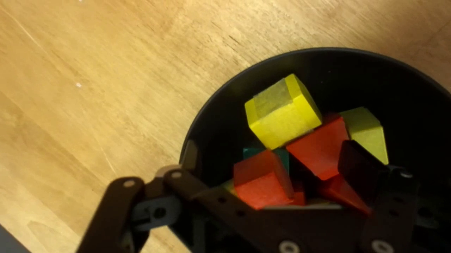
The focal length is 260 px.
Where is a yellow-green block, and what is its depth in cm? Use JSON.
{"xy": [370, 139], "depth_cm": 16.2}
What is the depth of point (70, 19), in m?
0.235
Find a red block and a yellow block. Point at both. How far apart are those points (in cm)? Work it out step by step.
Red block: pixel (319, 147), depth: about 16.5 cm
Yellow block: pixel (284, 114), depth: about 15.9 cm
Gap in the image plane: about 3.2 cm
Depth gap = 16.5 - 15.9 = 0.6 cm
Straight-line distance = sqrt(gap in the image plane^2 + depth gap^2) = sqrt(3.2^2 + 0.6^2) = 3.3 cm
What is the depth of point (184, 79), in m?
0.223
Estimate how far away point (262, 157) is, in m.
0.177
